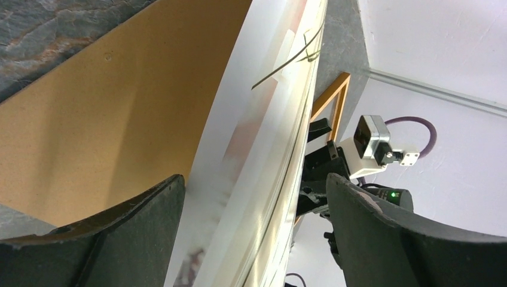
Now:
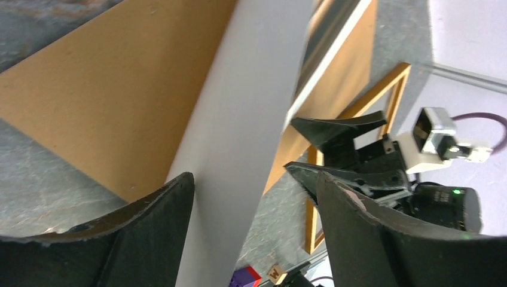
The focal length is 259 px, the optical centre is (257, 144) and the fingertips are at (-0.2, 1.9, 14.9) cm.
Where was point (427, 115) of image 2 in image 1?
[366, 123]
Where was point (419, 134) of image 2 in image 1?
[360, 141]
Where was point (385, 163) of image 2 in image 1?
[331, 169]
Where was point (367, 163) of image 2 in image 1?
[314, 170]
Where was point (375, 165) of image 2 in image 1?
[322, 171]
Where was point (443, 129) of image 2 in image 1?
[380, 136]
